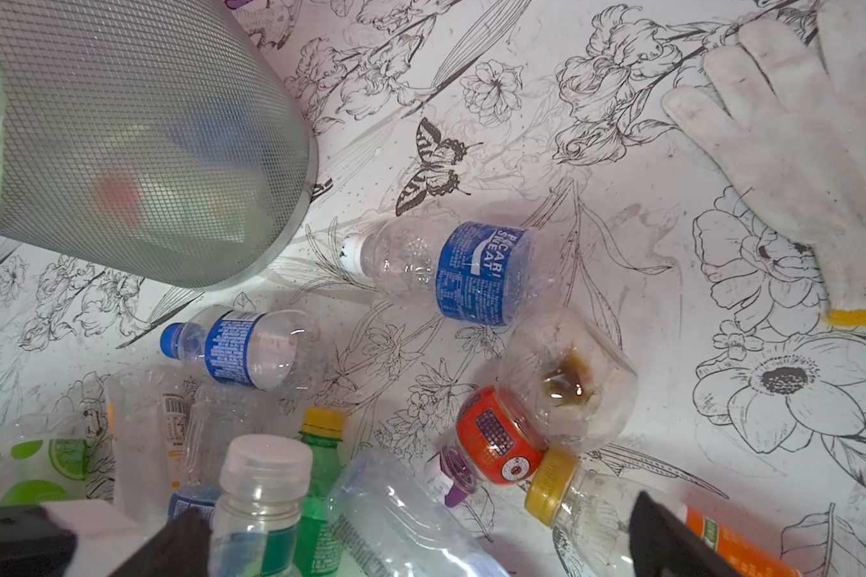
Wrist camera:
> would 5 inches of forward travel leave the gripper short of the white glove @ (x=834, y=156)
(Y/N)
Y.
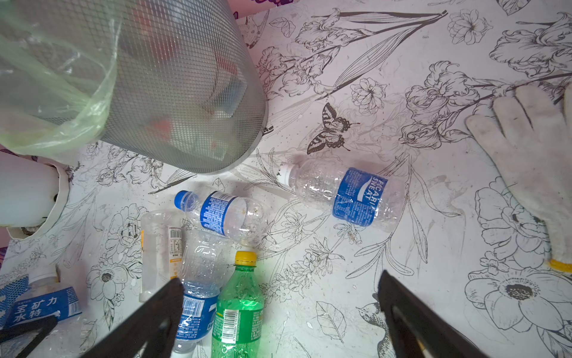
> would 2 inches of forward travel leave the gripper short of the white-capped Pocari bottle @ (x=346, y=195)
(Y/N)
Y.
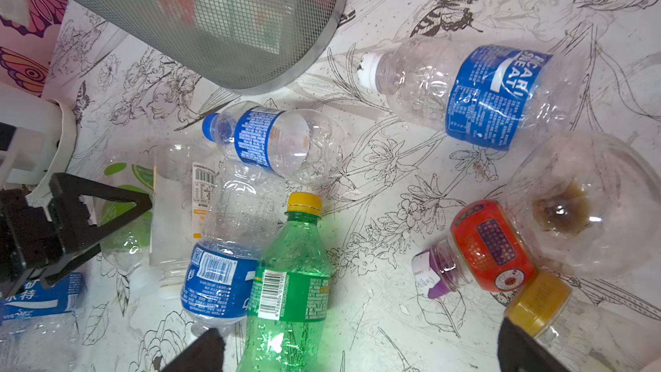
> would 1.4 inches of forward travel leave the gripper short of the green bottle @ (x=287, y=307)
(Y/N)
Y.
